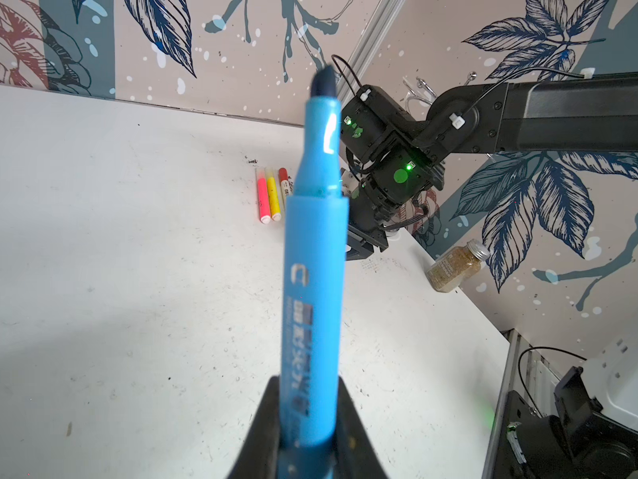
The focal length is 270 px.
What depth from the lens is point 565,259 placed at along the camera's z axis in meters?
0.58

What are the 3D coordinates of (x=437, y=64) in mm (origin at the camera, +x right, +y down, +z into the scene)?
(277, -389, 646)

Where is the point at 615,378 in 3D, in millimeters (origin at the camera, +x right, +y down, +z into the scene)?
(311, 137, 304)

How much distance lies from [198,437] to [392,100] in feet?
1.21

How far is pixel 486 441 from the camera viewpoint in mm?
391

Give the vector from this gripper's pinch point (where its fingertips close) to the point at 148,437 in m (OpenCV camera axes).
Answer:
(-0.126, 0.094, 0.106)

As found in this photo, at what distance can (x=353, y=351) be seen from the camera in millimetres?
363

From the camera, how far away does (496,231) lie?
0.64 metres

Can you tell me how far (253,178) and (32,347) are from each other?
1.181ft

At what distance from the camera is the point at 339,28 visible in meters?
0.66

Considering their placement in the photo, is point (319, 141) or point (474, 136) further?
point (474, 136)

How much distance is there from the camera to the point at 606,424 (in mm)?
305

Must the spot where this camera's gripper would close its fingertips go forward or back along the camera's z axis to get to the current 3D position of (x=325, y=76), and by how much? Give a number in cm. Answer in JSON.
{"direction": "back", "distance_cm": 3.8}

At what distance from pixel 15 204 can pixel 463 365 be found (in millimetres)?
632

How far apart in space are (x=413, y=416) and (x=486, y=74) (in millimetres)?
636

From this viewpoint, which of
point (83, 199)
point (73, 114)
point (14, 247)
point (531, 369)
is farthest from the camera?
point (531, 369)

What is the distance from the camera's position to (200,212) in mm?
369

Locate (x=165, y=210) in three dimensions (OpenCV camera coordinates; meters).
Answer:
(-0.202, -0.036, 0.340)

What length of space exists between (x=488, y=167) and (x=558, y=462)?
497 mm

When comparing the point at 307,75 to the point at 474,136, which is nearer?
the point at 474,136

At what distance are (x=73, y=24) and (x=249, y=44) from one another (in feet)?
0.98

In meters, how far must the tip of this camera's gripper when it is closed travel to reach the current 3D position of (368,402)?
0.27

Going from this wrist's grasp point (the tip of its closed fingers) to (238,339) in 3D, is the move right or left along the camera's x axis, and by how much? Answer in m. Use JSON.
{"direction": "left", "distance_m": 0.082}

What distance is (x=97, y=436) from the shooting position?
0.19 meters

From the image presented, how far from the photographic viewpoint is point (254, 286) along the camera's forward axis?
1.120ft

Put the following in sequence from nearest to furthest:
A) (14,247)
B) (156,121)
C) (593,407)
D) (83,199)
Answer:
(14,247) → (83,199) → (593,407) → (156,121)

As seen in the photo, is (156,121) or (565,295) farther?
(565,295)
